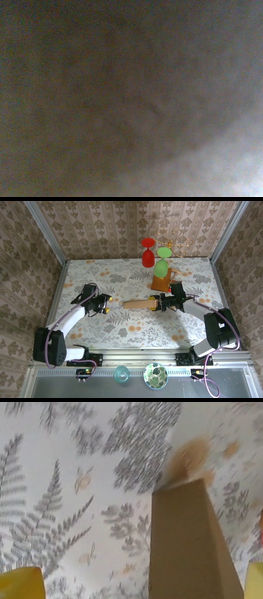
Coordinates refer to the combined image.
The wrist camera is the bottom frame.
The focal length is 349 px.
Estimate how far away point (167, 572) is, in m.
0.196
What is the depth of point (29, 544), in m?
0.207
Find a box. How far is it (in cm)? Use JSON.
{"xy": [193, 586], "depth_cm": 18.2}
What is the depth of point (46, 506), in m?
0.198
